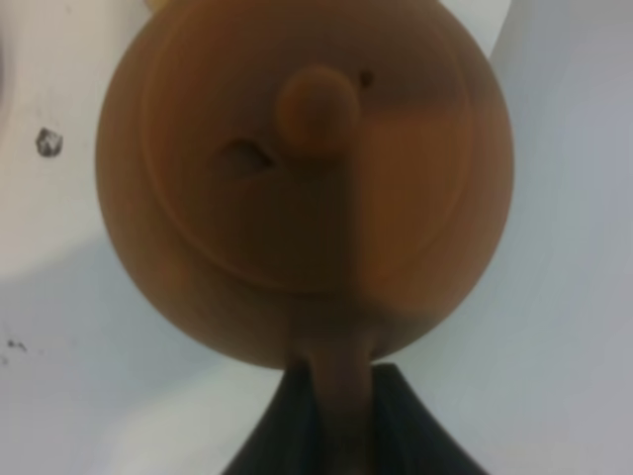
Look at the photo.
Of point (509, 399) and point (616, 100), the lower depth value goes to point (616, 100).
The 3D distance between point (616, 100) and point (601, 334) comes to 0.145 m.
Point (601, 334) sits 0.378 m from the camera.
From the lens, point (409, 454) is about 0.084 m away.
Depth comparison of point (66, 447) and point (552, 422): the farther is point (552, 422).
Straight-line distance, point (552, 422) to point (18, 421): 0.319 m.
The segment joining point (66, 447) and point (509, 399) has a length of 0.260 m.
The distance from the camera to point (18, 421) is 0.223 m.
